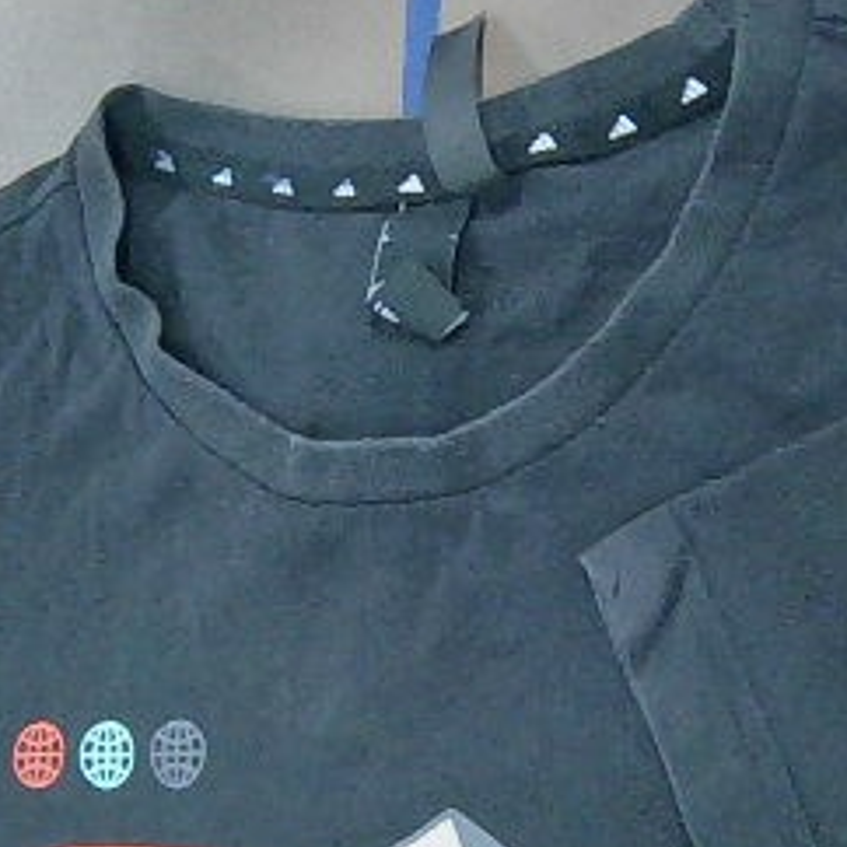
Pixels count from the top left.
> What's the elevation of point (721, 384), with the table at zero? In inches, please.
0.0
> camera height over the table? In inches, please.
13.4
